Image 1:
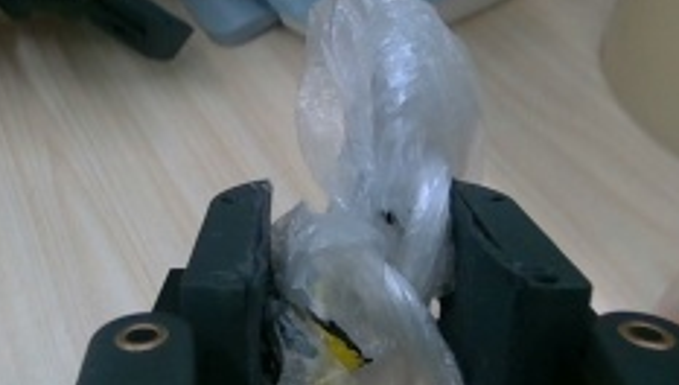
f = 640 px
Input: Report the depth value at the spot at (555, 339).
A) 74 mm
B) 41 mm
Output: A
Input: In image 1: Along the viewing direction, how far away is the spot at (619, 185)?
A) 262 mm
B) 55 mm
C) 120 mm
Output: A
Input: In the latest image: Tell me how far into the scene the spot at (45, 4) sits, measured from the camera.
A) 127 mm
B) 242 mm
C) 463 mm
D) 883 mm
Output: B
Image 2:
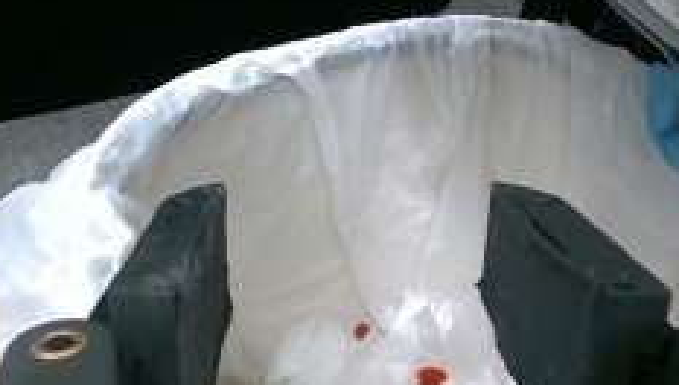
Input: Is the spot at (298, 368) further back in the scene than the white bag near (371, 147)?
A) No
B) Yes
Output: B
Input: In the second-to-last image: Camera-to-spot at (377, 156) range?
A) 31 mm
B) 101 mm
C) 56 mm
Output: B
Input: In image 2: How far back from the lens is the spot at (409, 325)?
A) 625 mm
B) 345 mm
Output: B
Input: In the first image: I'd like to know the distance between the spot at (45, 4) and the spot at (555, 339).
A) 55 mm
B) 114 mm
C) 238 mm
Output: C
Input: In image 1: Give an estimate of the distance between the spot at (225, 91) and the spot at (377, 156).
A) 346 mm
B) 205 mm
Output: B
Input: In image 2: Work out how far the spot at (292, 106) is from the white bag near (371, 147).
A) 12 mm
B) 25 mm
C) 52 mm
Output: C
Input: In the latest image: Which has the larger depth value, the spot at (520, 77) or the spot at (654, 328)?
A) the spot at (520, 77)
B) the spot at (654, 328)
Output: A
